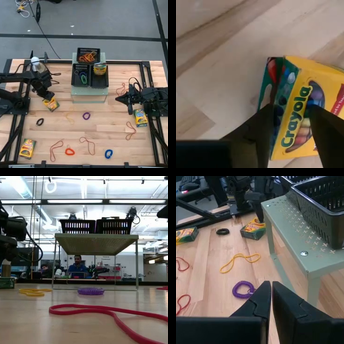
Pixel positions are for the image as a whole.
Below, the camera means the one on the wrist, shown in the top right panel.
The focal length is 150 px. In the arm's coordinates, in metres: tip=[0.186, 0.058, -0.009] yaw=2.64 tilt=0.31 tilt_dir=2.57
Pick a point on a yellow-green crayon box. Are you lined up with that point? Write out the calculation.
Yellow-green crayon box: at (328, 105)
Where the gripper would land: (292, 111)
Gap right in the picture ≈ 0.021 m
Gap up in the picture ≈ 0.008 m
Picture right, in the arm's axes = (cos(yaw), sin(yaw)) = (cos(2.64), sin(2.64)) = (-0.877, 0.481)
Picture up, in the arm's axes = (-sin(yaw), cos(yaw)) = (-0.481, -0.877)
Move = gap right × picture right + gap up × picture up = 0.021 × (-0.877, 0.481) + 0.008 × (-0.481, -0.877) = (-0.022, 0.003) m
Goal = tip + move = (0.186, 0.058) + (-0.022, 0.003) = (0.164, 0.061) m
Distance to move = √((-0.022)² + 0.003²) = 0.022 m
Lined up (within 0.02 m)? 0.022 ≥ 0.02, so no
